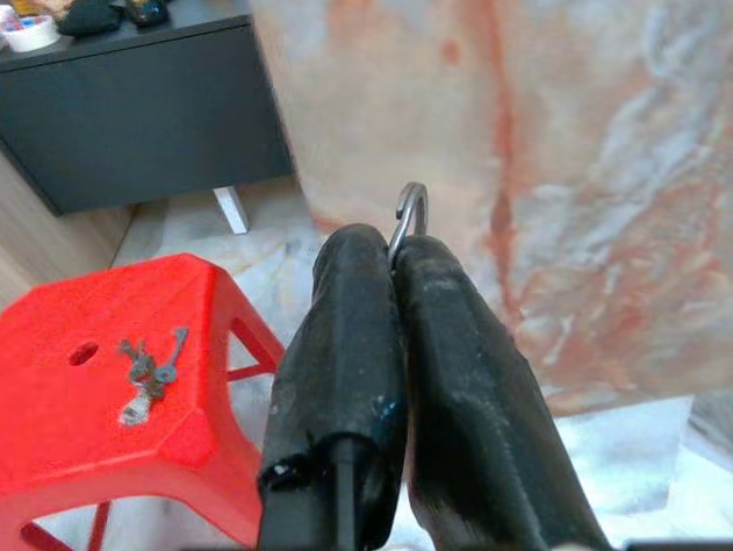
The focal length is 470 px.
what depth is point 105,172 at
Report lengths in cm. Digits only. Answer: 99.3
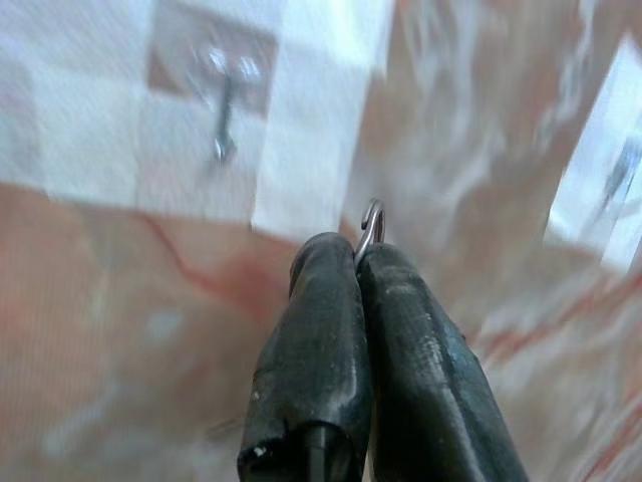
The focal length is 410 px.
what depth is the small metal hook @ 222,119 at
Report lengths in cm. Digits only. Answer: 11.6
